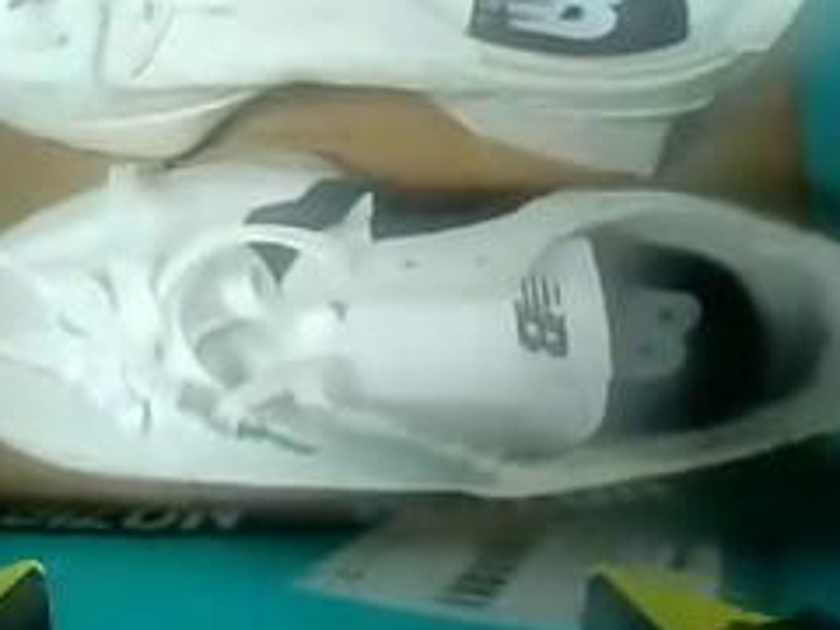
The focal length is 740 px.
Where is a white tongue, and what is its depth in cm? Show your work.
Location: (495, 358)
Opposite edges: (334, 364), (609, 343)
Size in pixels = √((609 - 334)² + (364 - 343)²) = 276 px
Actual size ≈ 6.8 cm
Distance = focal length × actual size / size in pixels = 740 × 6.8 / 276 = 18.2 cm
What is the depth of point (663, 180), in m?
0.256
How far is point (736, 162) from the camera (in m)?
0.254
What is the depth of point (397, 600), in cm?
17.7
